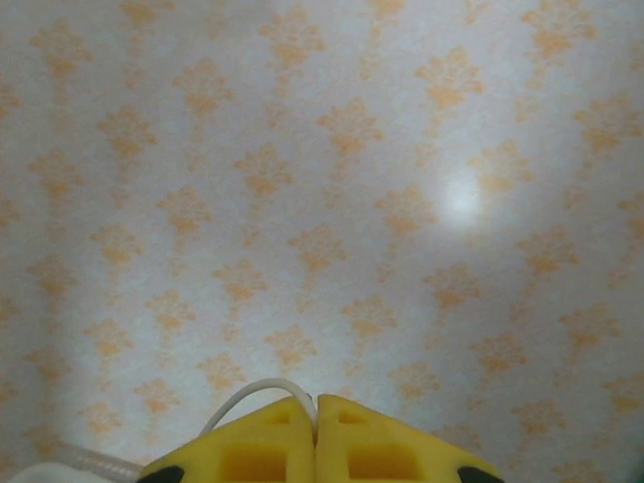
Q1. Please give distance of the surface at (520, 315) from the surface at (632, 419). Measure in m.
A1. Around 0.18 m

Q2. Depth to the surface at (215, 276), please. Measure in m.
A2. Around 0.48 m

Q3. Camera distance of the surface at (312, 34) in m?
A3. Around 0.39 m

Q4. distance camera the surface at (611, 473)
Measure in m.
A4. Around 0.50 m

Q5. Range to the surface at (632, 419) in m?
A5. Around 0.47 m

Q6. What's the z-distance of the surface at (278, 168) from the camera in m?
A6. Around 0.44 m

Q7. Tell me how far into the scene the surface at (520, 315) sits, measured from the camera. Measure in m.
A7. Around 0.45 m

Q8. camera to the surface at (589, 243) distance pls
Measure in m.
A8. Around 0.42 m

